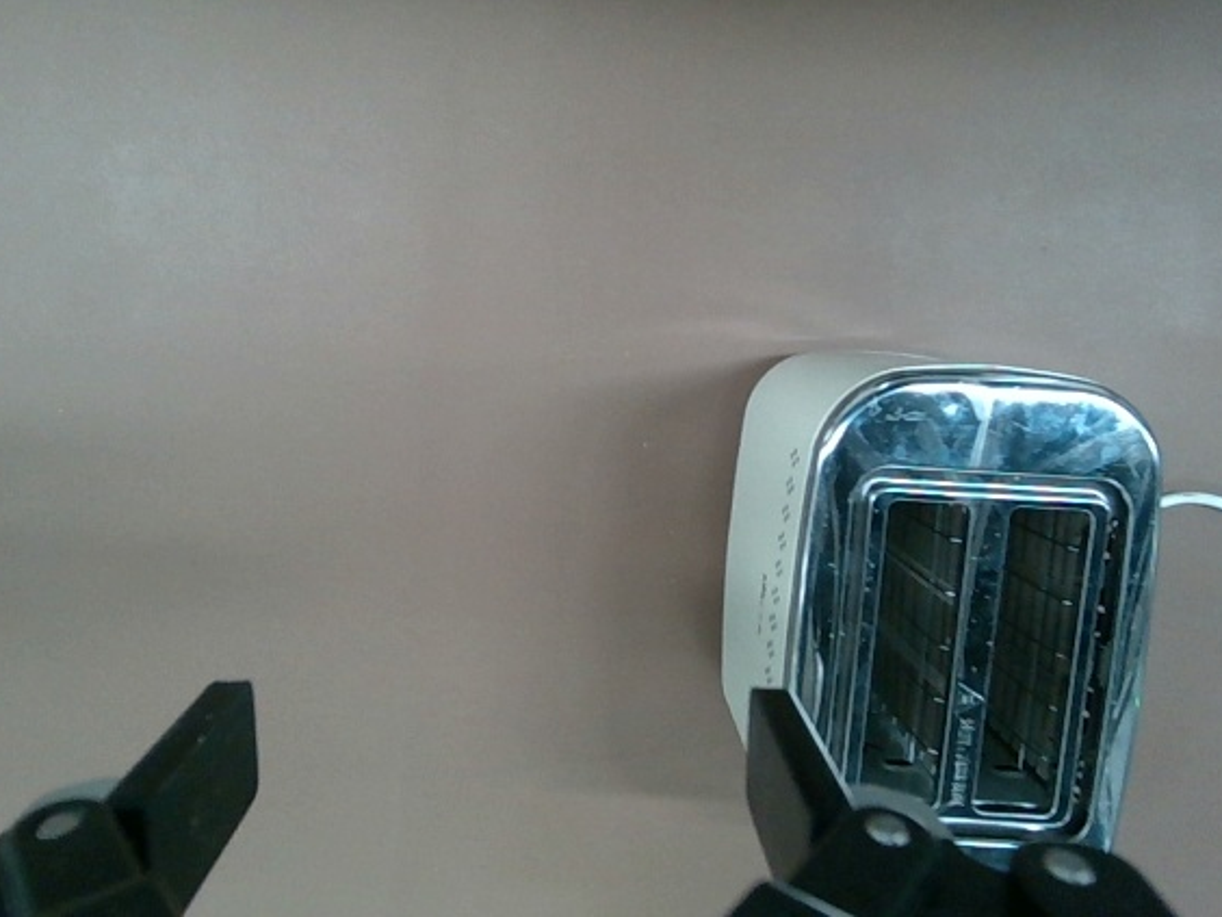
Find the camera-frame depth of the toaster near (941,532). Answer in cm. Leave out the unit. 37.6
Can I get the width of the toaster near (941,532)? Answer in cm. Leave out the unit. 20.8
